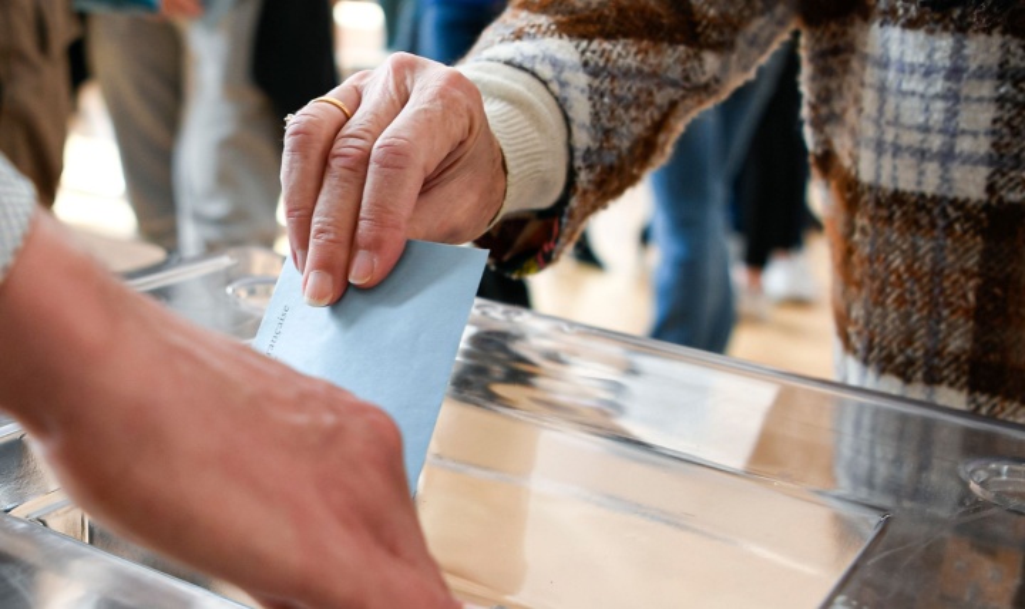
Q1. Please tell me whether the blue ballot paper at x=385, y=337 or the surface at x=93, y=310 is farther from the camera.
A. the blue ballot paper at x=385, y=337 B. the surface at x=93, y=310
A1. A.

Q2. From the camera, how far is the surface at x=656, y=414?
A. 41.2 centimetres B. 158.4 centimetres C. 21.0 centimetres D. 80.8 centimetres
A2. D.

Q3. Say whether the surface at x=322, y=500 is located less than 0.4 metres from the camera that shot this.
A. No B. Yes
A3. A.

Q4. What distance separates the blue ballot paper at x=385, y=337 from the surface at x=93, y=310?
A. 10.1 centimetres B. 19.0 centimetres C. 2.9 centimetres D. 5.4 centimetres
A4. B.

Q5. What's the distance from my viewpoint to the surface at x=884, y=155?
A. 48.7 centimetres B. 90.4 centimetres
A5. B.

